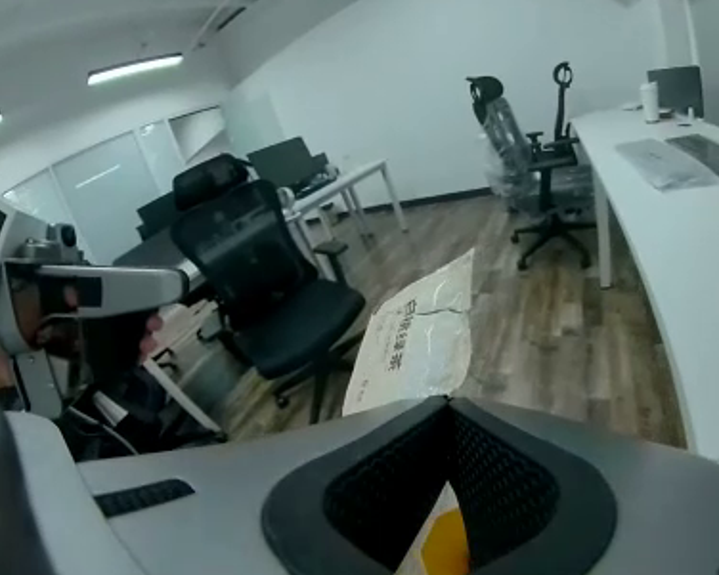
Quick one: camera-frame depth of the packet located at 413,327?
147 mm
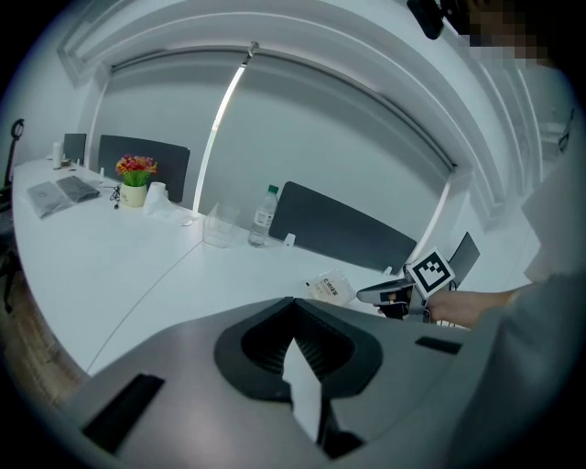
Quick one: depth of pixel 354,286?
481 mm
